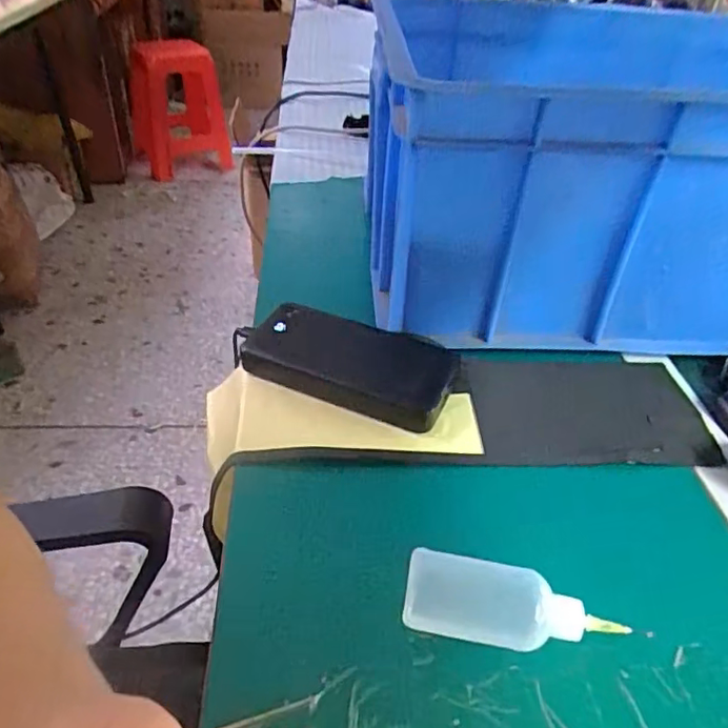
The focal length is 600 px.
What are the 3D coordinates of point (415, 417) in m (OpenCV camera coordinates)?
(0.034, 0.036, 0.408)

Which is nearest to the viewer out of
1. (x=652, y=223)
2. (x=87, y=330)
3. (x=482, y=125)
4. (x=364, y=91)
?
(x=482, y=125)

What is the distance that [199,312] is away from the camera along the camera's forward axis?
1.92 metres

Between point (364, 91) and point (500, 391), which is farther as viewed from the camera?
point (364, 91)

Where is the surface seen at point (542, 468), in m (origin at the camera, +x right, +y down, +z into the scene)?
(0.116, 0.068, 0.392)

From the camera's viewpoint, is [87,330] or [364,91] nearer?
[364,91]

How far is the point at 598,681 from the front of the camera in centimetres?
28.9

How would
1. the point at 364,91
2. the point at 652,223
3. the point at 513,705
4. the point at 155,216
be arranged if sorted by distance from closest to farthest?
1. the point at 513,705
2. the point at 652,223
3. the point at 364,91
4. the point at 155,216

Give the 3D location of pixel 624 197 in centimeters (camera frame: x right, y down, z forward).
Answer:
(18.2, -11.6, 42.3)

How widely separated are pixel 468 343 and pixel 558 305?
0.250 ft

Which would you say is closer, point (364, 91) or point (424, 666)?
point (424, 666)

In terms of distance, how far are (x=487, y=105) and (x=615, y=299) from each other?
19.2 cm

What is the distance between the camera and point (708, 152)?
400 mm

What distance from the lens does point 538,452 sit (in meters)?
0.40

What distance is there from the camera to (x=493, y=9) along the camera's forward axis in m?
0.65

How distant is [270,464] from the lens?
38.9 centimetres

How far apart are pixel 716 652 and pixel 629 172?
0.29 m

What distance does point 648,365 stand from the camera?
0.48 meters

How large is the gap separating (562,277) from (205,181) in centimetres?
249.7

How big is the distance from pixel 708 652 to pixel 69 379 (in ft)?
5.41

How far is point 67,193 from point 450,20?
2265 millimetres

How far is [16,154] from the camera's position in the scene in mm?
2378

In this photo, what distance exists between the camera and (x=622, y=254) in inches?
17.68
